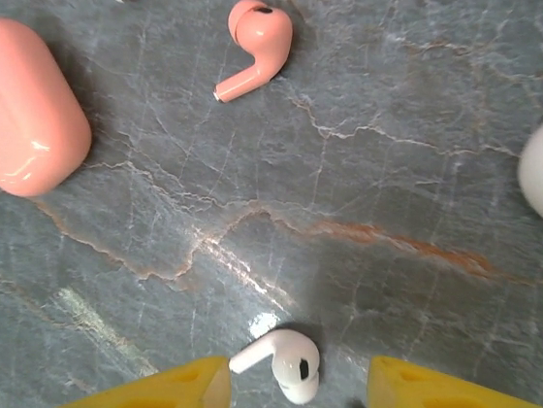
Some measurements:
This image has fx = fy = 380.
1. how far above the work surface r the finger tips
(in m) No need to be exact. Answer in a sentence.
The tips are 0.03 meters up.
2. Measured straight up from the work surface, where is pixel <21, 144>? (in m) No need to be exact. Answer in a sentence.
Its height is 0.02 meters.
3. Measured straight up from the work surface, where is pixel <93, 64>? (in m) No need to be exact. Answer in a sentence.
It's 0.00 meters up.
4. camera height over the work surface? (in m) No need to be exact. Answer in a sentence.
The camera is at 0.12 meters.
